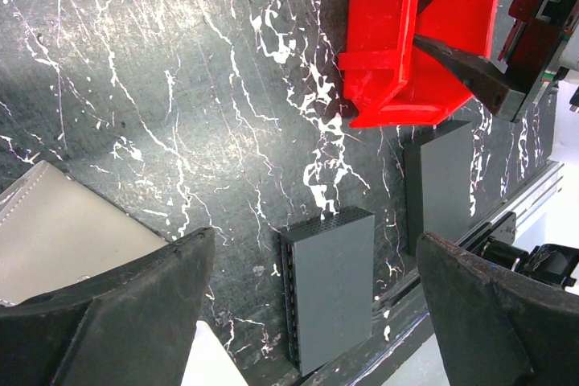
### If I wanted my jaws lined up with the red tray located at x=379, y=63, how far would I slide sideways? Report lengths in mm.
right: 48 millimeters

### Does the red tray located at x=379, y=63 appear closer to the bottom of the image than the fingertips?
no

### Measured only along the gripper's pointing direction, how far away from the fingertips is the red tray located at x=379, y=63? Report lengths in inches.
6.6 inches

